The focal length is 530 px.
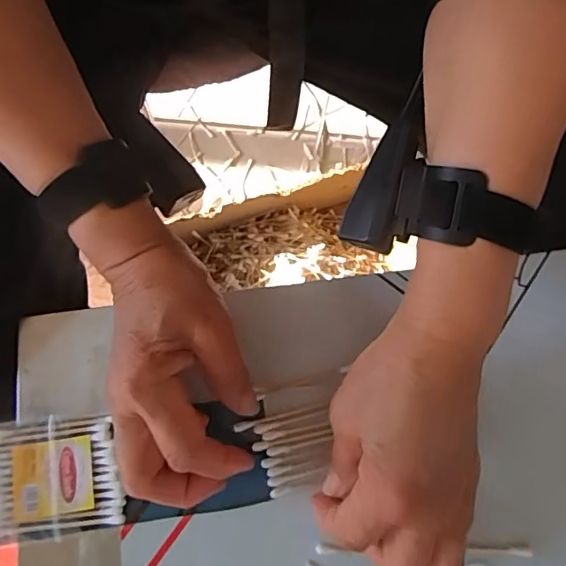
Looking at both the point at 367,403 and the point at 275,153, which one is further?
the point at 275,153

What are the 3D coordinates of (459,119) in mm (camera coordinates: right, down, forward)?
(82, -77, 241)

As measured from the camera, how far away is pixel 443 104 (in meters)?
0.25

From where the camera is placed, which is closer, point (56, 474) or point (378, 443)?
point (378, 443)

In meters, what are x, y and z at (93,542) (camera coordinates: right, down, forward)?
(-0.107, 0.145, 0.312)

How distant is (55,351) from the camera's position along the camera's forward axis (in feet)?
1.09

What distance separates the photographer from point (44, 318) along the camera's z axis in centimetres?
33.5

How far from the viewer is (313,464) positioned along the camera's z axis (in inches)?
12.53

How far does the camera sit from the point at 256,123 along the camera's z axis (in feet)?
2.87

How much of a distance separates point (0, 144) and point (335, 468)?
238 millimetres

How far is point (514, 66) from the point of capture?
8.91 inches

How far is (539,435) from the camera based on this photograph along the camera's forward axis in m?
0.35

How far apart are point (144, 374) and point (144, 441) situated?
0.132ft

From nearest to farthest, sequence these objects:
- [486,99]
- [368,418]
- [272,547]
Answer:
1. [486,99]
2. [368,418]
3. [272,547]

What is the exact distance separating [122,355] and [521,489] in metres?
0.25

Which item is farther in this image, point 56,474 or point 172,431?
point 56,474

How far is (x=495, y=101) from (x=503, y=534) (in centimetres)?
24.7

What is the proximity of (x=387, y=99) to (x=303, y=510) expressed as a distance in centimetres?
29.2

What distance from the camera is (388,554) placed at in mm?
275

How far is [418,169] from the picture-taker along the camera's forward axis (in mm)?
273

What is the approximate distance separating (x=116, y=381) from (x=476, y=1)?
244 mm

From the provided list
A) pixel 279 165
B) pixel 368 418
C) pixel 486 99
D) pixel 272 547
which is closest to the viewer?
pixel 486 99

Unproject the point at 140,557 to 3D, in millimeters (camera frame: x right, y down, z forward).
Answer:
(-80, 152, 311)
